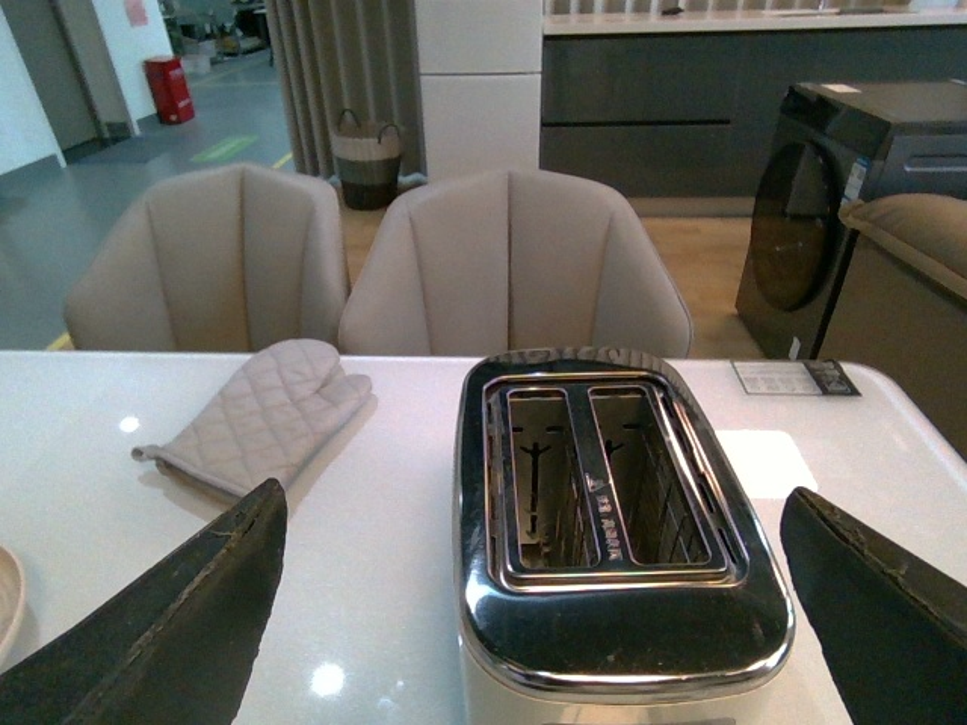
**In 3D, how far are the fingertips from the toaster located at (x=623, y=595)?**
Close to 0.19 meters.

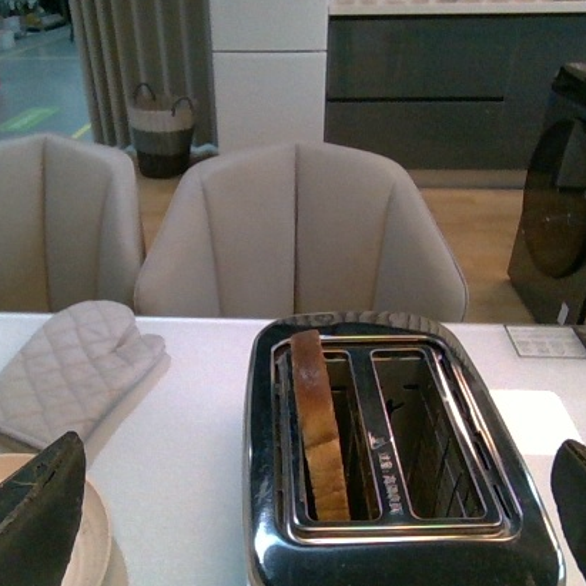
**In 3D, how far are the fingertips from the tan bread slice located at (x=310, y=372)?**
Close to 0.23 meters.

